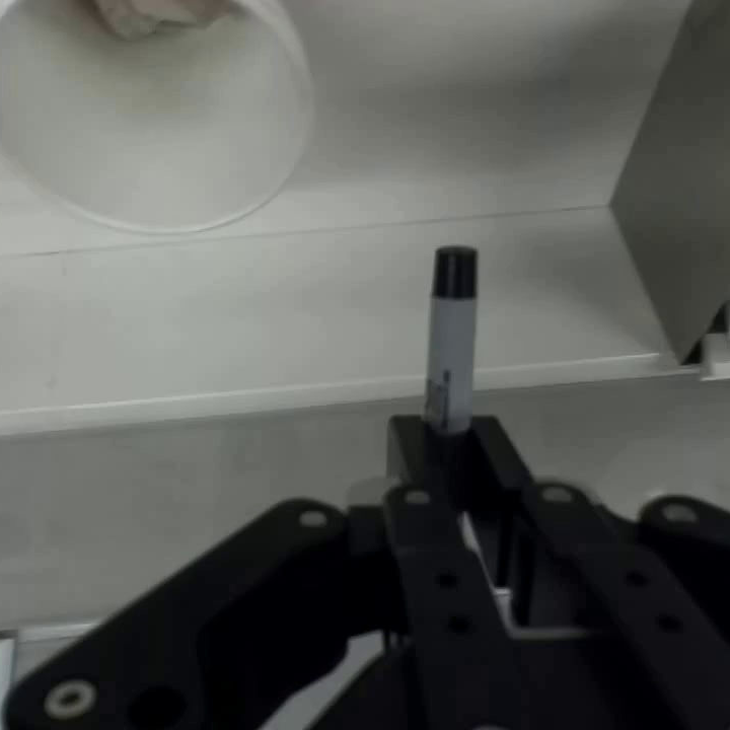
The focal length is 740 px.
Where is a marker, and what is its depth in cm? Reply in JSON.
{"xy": [452, 327], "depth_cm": 15.0}
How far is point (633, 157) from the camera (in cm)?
39.8
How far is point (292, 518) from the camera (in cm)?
11.8
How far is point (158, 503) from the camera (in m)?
0.36
